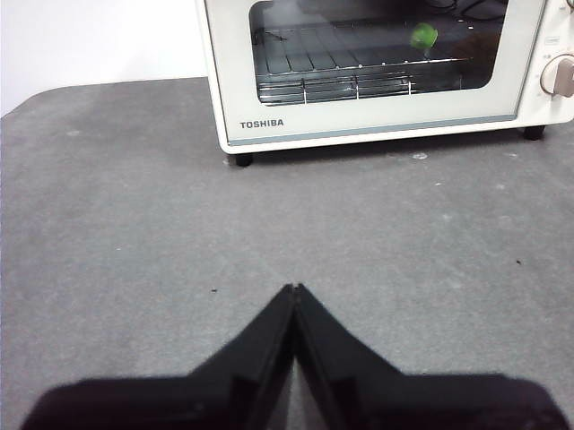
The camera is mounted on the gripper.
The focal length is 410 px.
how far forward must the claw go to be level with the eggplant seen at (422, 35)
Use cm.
About 29.3cm

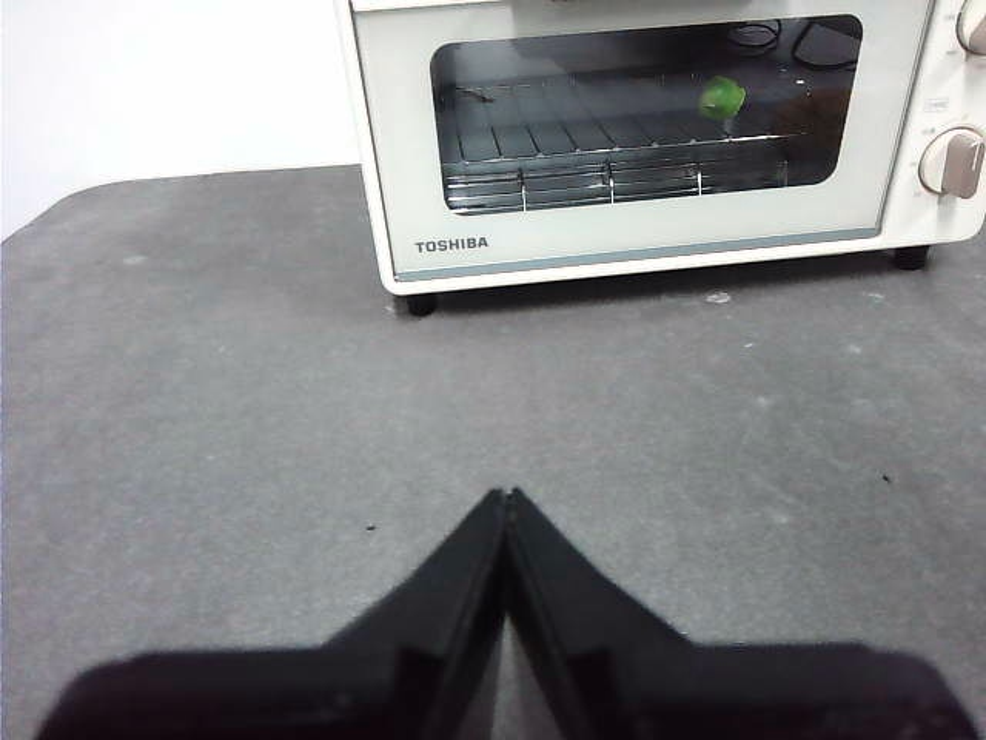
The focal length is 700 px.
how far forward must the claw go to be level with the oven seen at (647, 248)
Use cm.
About 31.1cm

